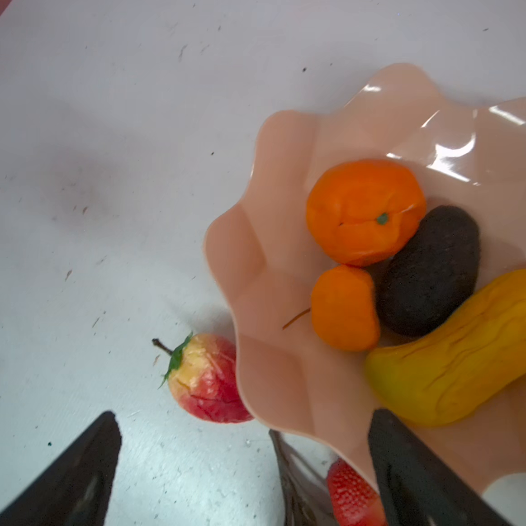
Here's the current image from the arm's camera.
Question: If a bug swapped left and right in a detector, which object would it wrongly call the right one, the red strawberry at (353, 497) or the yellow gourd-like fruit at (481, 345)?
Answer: the red strawberry

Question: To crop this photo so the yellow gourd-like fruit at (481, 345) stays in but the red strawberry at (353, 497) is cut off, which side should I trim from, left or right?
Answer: left

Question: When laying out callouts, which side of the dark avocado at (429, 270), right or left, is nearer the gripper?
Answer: left

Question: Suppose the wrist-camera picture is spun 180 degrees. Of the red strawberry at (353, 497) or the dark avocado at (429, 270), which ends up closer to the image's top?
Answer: the red strawberry

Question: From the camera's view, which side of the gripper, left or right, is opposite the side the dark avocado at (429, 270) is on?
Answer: left

